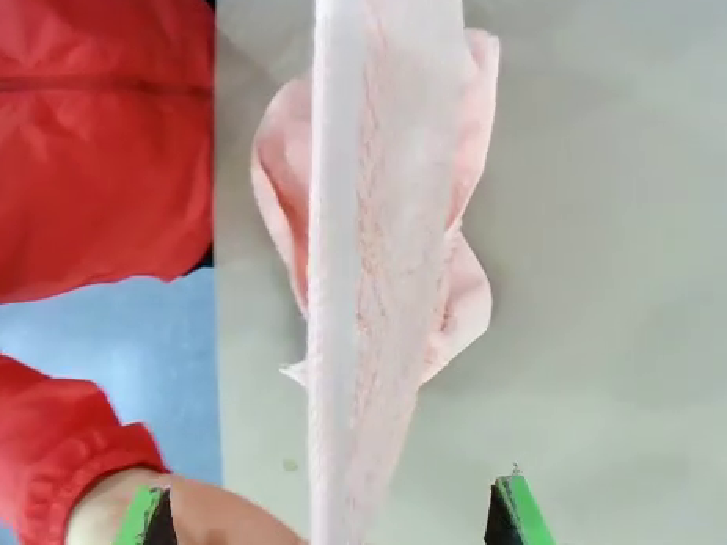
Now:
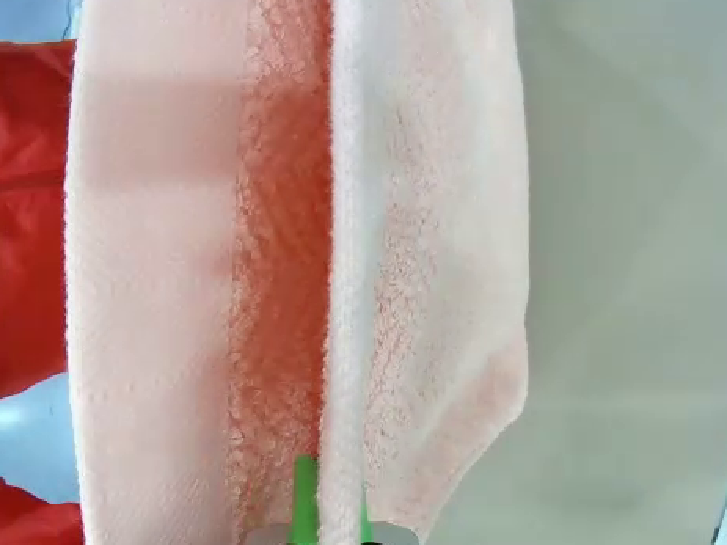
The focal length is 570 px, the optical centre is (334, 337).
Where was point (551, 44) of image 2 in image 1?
[583, 17]
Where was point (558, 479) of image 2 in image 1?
[596, 445]
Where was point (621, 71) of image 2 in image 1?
[651, 43]
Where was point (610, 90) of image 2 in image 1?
[641, 62]
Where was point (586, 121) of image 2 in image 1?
[619, 93]
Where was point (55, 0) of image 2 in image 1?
out of view
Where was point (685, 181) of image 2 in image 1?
[717, 152]
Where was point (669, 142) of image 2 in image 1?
[701, 113]
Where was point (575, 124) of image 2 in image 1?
[608, 96]
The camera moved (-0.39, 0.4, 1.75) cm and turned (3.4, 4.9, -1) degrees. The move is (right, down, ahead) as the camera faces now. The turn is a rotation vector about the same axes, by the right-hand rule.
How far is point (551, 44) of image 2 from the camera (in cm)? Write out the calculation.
Match in image 1: (583, 17)
Lens distortion: too large to triangulate
Estimated depth ≈ 42.9 cm
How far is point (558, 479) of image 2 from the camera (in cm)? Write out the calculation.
Match in image 1: (596, 445)
Lens distortion: too large to triangulate
Estimated depth ≈ 48.7 cm
